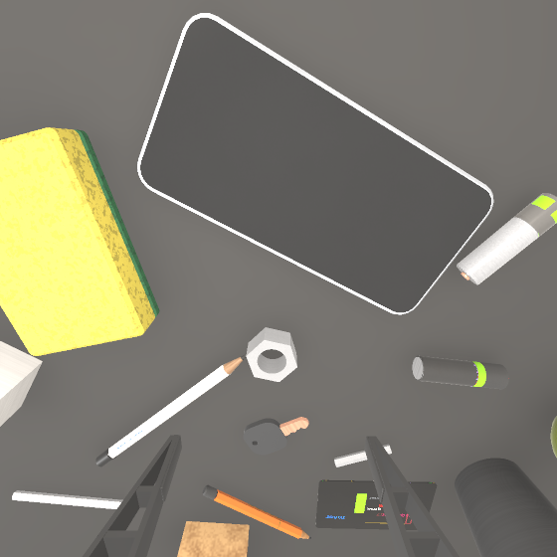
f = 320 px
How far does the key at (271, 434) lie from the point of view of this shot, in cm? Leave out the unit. 21.5
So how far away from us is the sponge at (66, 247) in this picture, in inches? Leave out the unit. 5.7
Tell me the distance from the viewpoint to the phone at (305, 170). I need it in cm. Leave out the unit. 14.7
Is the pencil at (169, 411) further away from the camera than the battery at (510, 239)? yes
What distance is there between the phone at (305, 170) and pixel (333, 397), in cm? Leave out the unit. 14.1
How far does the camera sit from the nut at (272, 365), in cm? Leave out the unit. 19.1
